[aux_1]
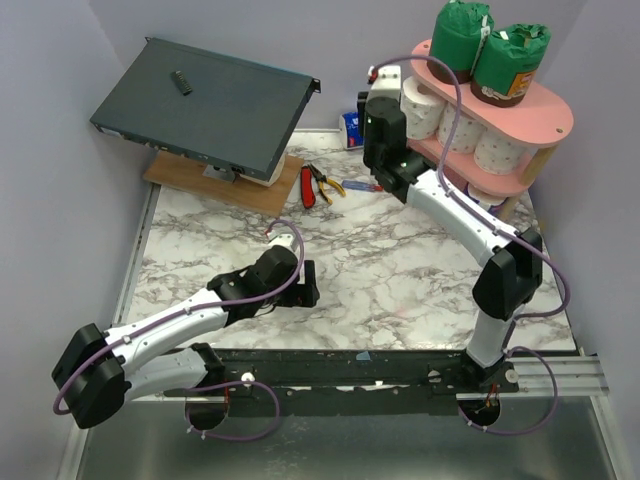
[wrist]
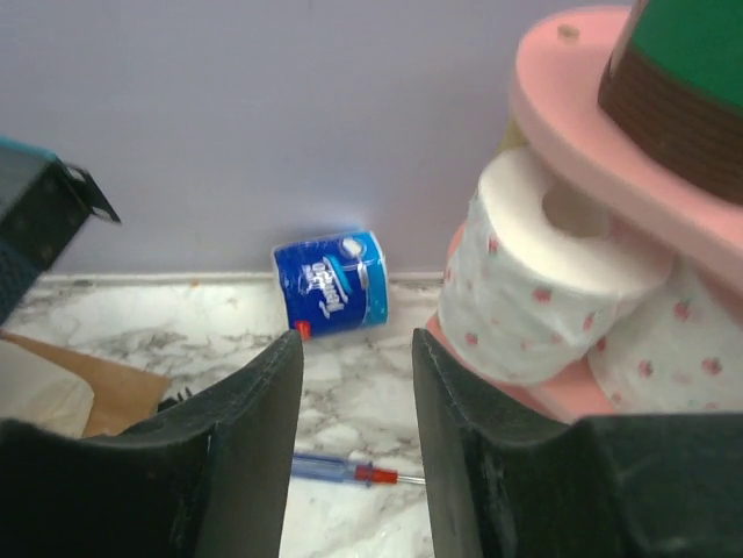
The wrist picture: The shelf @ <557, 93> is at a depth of 22 cm.
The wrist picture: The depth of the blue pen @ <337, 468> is 45 cm.
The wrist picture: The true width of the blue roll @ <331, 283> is 11 cm.
